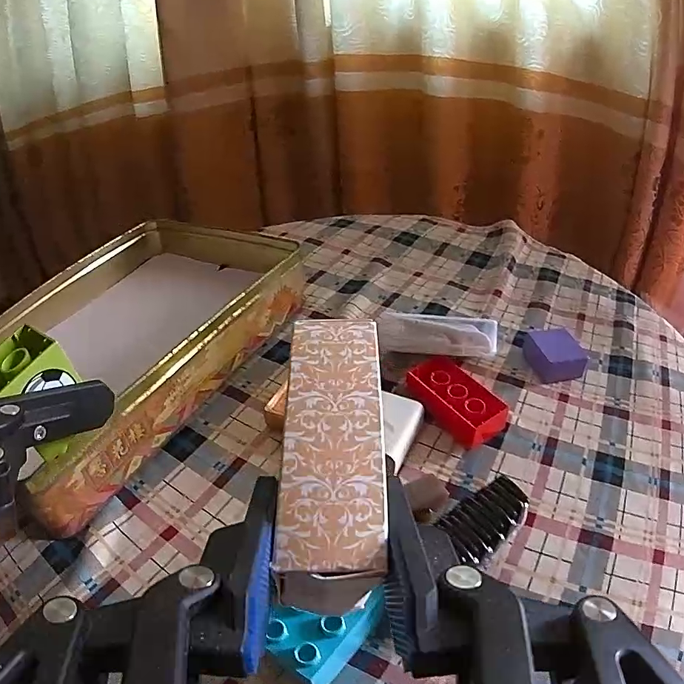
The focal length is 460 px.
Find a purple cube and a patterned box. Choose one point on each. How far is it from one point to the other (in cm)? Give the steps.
Purple cube: at (555, 355), depth ~ 29.5 cm
Patterned box: at (333, 526), depth ~ 9.6 cm
Gap in the image plane ~ 16.9 cm
Depth gap = 29.5 - 9.6 = 19.9 cm
Total distance = sqrt(gap in the image plane**2 + depth gap**2) = sqrt(16.9**2 + 19.9**2) = 26.1 cm
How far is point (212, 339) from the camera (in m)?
0.289
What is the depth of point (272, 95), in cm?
72.7
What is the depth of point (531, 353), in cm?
31.4
